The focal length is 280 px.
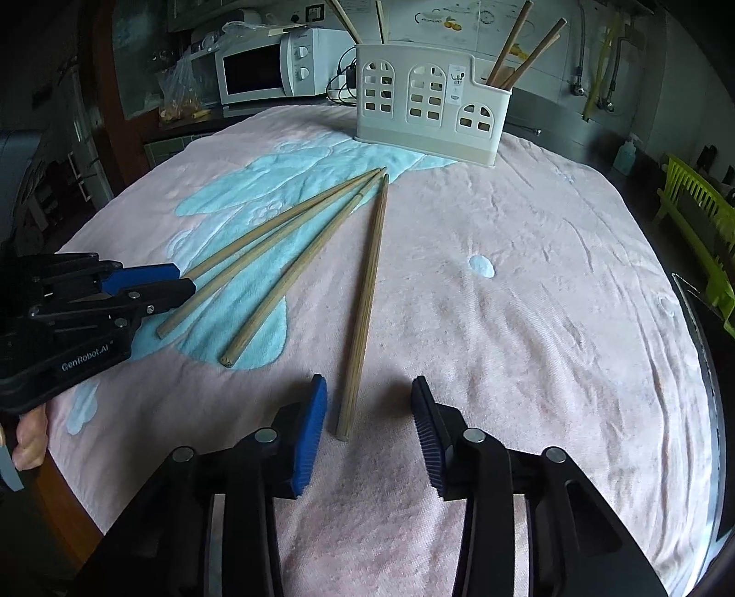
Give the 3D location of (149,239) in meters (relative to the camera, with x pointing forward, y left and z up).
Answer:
(0.202, 0.204, 0.068)

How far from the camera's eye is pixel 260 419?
0.116m

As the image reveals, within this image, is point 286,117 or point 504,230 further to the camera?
point 286,117

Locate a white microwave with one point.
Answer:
(271,64)

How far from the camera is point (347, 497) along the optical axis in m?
0.096

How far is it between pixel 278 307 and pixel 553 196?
1.076ft

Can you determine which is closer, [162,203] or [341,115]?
[162,203]

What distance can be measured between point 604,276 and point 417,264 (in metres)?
0.178

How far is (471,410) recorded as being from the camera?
12.0cm

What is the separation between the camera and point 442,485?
2.37 inches

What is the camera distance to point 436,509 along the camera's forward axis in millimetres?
92

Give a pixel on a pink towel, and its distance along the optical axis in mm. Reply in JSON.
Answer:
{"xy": [528, 297], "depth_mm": 164}

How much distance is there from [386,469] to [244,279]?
0.459 ft

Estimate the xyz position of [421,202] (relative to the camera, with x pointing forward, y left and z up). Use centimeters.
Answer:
(22.9, -4.8, 9.5)

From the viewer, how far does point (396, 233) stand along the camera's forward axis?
199mm

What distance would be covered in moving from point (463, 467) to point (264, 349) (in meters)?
0.112

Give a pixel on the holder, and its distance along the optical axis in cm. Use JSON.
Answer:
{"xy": [431, 102], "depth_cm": 25.9}

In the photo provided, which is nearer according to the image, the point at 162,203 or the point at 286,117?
the point at 162,203

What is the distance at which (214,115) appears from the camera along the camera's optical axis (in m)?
0.688

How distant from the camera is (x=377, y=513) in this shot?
0.092m

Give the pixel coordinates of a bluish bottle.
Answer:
[625, 153]
